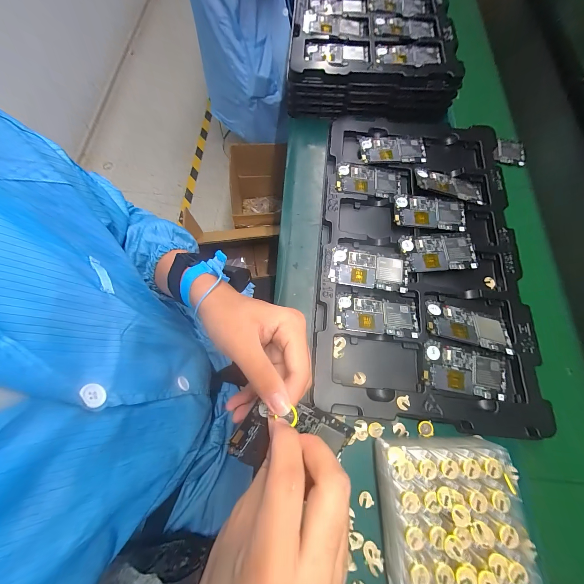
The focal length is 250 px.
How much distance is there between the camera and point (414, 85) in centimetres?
48.8

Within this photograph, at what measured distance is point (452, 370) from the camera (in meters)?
0.358

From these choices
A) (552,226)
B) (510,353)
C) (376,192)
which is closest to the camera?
(510,353)

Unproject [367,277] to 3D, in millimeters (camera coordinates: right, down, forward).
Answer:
(121, -24, 399)

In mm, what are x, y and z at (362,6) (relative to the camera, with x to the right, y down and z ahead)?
(157, -635, 555)

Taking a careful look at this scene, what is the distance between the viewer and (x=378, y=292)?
0.414 meters

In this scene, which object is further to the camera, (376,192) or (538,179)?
(538,179)

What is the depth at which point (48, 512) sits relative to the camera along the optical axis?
0.540 ft

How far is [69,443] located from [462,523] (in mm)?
386

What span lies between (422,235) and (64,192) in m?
0.471

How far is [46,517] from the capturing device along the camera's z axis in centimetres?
16.3

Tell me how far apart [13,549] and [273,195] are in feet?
4.113

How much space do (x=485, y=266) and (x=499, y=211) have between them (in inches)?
5.01

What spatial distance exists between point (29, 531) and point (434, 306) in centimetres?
47.5

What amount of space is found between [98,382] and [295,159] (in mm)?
499

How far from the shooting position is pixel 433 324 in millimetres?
377

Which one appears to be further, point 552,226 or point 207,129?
point 207,129

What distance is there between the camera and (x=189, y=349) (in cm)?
34.3

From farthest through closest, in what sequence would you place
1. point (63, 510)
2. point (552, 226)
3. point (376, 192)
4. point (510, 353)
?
point (552, 226), point (376, 192), point (510, 353), point (63, 510)

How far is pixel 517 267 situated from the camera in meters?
0.426

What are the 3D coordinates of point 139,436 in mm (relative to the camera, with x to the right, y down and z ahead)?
(-147, 138, 239)

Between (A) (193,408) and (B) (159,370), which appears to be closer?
(B) (159,370)

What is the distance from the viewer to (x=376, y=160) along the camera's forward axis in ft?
1.602
